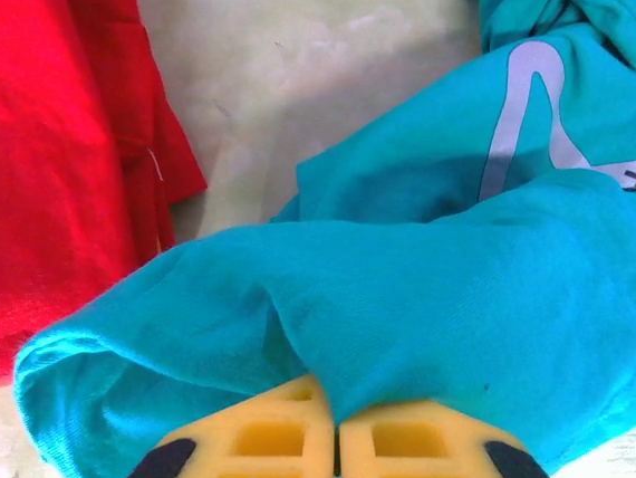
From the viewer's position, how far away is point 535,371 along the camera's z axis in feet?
0.31

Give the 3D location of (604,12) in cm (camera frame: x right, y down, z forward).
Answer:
(11.7, -9.2, 17.2)

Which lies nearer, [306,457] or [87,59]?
[306,457]

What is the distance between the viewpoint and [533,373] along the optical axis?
94 mm

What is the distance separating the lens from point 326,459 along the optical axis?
0.199ft

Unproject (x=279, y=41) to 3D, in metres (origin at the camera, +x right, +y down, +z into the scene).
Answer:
(-0.020, -0.103, 0.226)

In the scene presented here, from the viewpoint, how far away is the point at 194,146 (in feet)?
0.75

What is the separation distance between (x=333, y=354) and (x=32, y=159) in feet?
0.48

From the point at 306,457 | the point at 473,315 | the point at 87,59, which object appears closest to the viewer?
the point at 306,457

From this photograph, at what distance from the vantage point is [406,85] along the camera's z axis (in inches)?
8.57

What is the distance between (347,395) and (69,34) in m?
0.16

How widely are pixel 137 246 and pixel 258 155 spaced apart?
78 mm

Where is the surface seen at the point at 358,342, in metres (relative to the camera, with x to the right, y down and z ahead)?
(0.007, 0.019, 0.079)

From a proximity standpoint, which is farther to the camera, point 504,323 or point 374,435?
point 504,323

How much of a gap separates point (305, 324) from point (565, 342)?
0.203 feet

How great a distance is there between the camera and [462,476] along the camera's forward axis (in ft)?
0.19

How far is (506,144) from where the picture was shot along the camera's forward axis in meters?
0.18

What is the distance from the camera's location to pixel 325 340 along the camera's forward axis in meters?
0.08

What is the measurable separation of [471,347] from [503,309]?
0.01m

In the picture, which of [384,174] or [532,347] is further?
[384,174]

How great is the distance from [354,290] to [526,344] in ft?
0.13

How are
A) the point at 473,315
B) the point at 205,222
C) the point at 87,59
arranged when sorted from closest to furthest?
the point at 473,315
the point at 87,59
the point at 205,222

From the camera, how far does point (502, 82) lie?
6.72 inches
